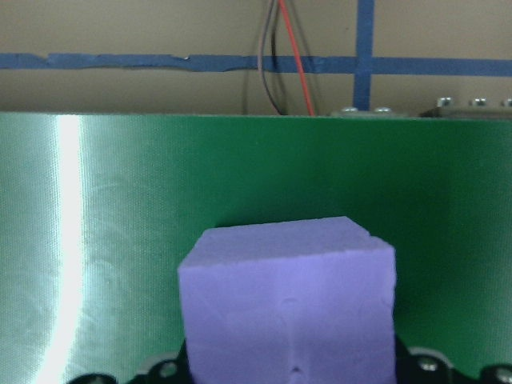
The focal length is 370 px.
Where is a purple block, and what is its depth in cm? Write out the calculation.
Location: (286, 302)
Edges: (181, 300), (393, 300)
Span in pixels = 393 - 181 = 212 px
True span ~ 6.4 cm
Depth = focal length * true span / span in pixels = 370 * 6.4 / 212 = 11.2 cm
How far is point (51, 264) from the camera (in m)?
0.165
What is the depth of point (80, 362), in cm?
16.8
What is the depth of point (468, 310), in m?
0.162
